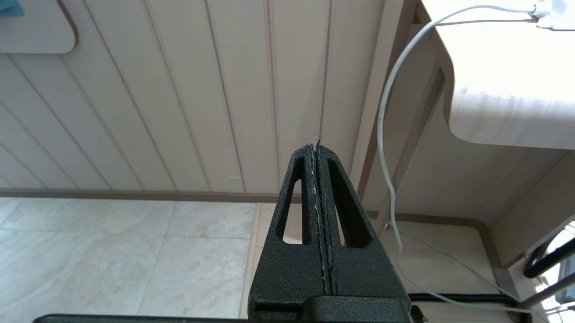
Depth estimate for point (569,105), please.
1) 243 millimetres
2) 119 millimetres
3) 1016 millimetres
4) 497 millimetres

1)

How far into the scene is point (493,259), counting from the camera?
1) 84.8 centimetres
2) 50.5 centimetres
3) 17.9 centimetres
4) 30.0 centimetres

1)

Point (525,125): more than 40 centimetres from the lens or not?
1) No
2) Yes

1)

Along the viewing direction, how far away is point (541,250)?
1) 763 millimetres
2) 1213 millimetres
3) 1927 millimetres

1)

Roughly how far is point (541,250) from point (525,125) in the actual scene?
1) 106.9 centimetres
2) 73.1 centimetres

2)

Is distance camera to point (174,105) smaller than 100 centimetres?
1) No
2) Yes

2)

